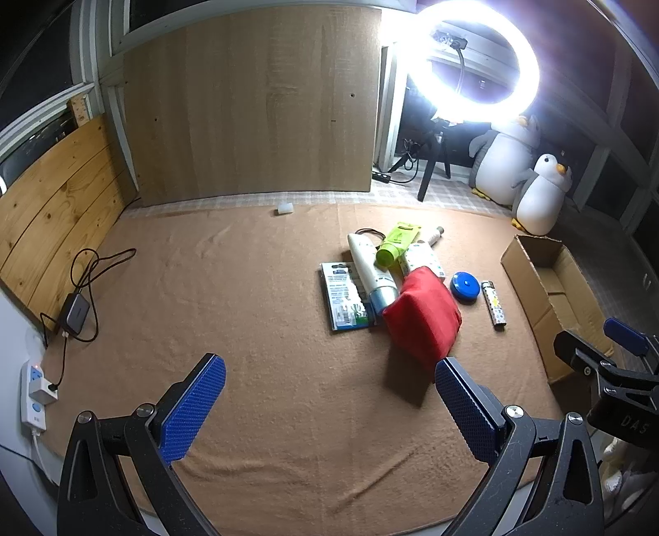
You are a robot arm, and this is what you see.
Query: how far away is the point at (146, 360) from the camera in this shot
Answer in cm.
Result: 27.0
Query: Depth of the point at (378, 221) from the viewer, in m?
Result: 0.460
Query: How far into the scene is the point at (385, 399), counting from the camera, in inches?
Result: 10.4
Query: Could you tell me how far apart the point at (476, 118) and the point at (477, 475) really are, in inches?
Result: 23.6
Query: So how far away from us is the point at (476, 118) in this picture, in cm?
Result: 38.4
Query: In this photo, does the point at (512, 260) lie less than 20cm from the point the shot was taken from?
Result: No.
